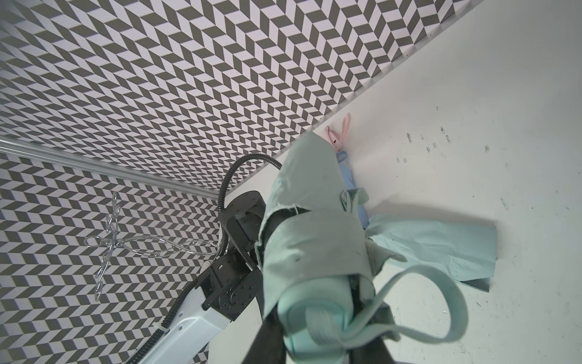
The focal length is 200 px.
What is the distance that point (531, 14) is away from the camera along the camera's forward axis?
28.1 centimetres

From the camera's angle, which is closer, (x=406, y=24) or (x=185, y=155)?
(x=406, y=24)

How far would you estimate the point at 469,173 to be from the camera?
0.931 ft

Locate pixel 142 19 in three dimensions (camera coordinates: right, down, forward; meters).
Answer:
(-0.273, -0.269, 0.349)

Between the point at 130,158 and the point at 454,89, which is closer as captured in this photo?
the point at 454,89

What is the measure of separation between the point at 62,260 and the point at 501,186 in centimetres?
98.0

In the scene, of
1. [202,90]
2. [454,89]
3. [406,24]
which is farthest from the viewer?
[202,90]

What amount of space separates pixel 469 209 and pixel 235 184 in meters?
0.73

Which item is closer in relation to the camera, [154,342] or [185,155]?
[154,342]

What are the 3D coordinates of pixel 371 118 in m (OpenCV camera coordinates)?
(0.147, -0.135, 0.427)

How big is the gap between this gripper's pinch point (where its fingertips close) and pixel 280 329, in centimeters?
2.6

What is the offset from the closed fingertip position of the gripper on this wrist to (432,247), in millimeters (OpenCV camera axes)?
(189, 30, 200)

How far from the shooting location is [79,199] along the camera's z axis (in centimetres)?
61.5

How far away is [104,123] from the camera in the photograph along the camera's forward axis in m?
0.54

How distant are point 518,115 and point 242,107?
0.52m

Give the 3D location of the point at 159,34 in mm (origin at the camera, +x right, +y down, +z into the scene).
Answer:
(-258, -260, 370)

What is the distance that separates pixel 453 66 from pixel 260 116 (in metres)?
0.43

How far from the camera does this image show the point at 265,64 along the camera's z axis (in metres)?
0.43

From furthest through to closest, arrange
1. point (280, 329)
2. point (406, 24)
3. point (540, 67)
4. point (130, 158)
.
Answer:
point (130, 158) → point (406, 24) → point (540, 67) → point (280, 329)

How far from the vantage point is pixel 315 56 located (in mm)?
428

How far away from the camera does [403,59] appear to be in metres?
0.41

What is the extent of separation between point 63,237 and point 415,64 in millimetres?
971

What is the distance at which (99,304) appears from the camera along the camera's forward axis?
1.924ft

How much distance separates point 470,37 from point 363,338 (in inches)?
18.04

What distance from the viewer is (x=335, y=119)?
0.50m

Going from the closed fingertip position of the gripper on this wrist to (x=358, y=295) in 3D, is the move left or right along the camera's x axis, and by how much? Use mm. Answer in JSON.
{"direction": "right", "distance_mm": 20}

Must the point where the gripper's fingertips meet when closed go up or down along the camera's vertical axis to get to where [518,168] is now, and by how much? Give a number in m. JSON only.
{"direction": "up", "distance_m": 0.074}
